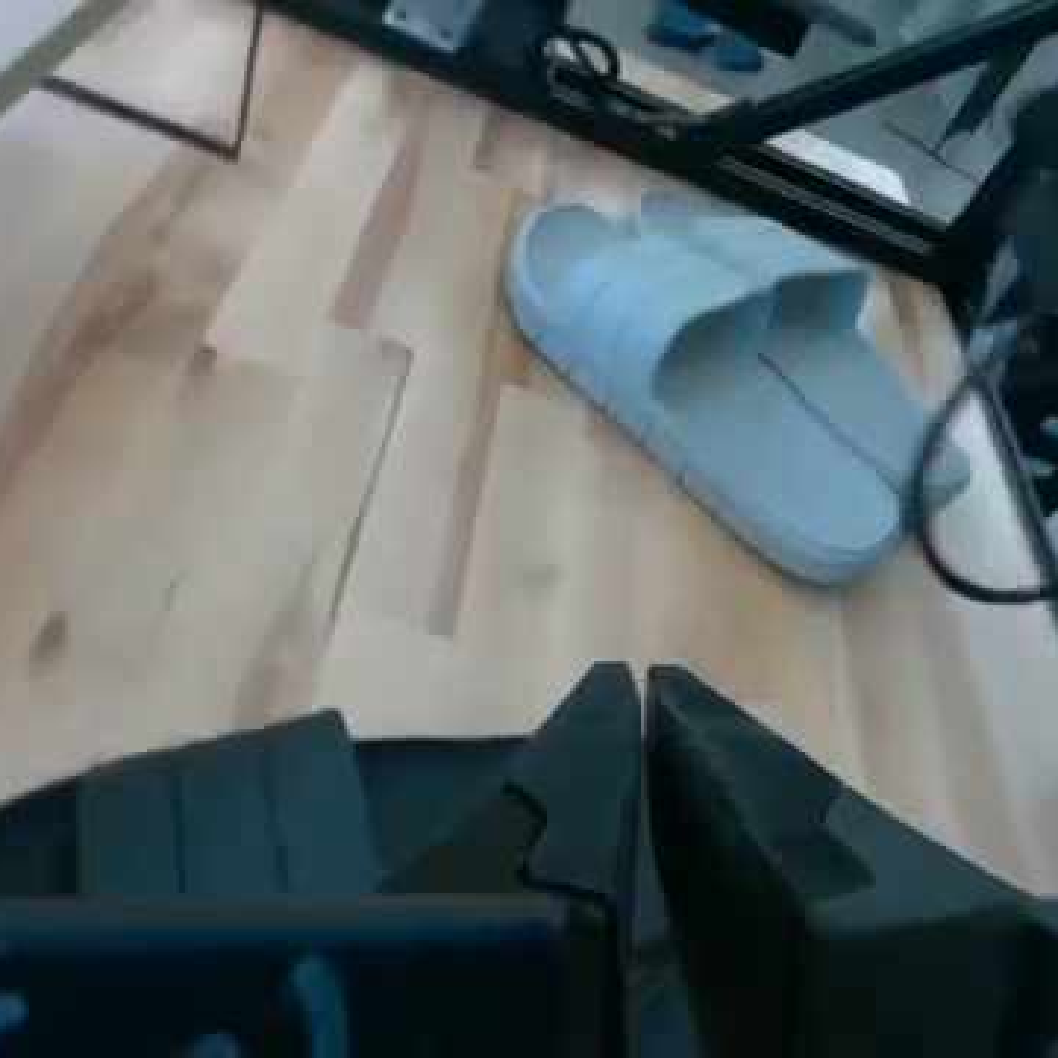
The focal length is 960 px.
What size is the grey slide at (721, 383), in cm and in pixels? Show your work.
Actual size: about 26.9 cm
Endpoints: (537, 212), (892, 542)
Apparent size = sqrt((892 - 537)^2 + (542 - 212)^2) = 485 px
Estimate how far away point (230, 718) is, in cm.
31.6
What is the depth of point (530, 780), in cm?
7.5
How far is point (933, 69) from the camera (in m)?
0.67
